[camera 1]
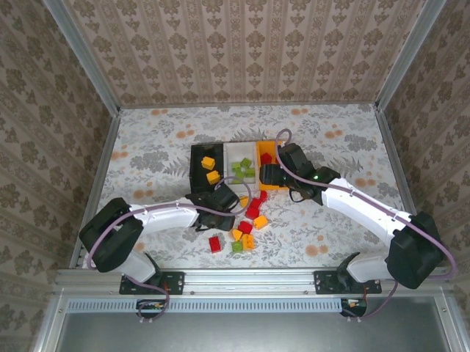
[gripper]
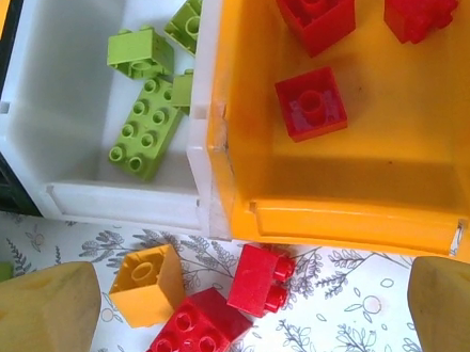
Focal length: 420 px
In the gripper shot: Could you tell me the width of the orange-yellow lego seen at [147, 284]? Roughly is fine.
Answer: 4 centimetres.
